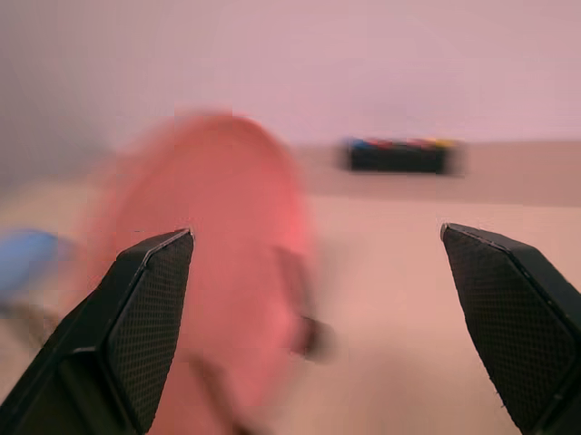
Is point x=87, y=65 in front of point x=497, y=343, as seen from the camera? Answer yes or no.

No.

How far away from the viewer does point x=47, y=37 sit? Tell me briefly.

It's 819 millimeters away.

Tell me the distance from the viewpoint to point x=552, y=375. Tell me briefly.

It's roughly 60 millimeters from the lens.

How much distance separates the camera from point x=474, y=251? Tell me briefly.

It's about 84 millimeters away.

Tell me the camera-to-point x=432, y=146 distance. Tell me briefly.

Point x=432, y=146 sits about 483 millimeters away.

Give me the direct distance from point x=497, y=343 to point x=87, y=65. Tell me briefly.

I get 974 millimeters.

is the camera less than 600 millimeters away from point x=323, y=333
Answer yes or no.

Yes.

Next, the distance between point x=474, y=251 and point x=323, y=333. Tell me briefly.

~211 millimeters

